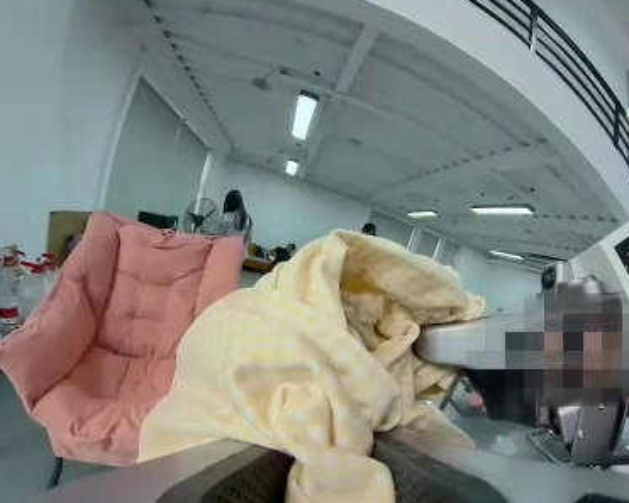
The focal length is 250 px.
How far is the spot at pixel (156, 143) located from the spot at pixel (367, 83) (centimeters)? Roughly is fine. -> 281 centimeters.
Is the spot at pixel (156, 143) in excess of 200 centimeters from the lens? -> Yes.
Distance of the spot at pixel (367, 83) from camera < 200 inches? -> Yes.
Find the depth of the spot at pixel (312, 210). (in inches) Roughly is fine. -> 249 inches.
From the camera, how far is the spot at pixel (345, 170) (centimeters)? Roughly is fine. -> 537 centimeters.
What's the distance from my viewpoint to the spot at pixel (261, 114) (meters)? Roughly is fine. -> 3.98 meters.
